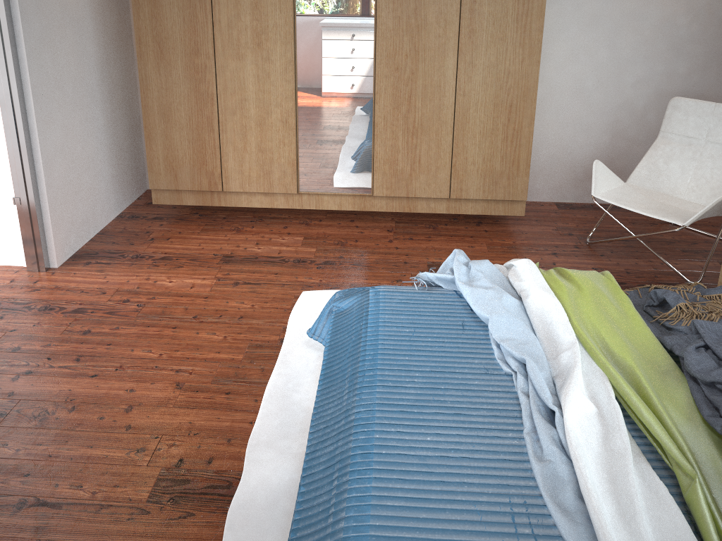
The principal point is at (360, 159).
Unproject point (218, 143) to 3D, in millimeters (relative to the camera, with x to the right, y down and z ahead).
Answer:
(-811, -89, 3511)

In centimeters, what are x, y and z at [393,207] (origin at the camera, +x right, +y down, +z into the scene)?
(19, 28, 360)

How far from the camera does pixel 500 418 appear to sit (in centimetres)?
169

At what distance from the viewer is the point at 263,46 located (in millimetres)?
3335

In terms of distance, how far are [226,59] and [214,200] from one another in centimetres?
85

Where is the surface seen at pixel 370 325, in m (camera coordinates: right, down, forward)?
(0.03, 0.58, 2.14)

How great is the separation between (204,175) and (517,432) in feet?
7.98

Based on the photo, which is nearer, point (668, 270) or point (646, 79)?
point (668, 270)

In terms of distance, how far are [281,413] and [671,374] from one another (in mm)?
1245

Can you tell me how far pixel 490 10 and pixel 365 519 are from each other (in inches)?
98.9

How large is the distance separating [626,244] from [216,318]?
2288 mm

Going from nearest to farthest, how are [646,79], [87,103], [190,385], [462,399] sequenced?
1. [462,399]
2. [190,385]
3. [87,103]
4. [646,79]

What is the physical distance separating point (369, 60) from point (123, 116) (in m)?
1.64

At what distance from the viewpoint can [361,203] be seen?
11.8 feet

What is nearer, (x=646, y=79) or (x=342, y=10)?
(x=342, y=10)

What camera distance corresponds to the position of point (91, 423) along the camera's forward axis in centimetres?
208

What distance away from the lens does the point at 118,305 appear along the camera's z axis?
110 inches

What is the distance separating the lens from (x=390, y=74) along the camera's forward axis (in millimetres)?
3338

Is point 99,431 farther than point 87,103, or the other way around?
point 87,103

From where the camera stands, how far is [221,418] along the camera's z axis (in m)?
2.11

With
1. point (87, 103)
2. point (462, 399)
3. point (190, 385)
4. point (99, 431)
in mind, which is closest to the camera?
point (462, 399)

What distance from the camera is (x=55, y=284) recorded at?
117 inches

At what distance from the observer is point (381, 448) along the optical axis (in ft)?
5.18
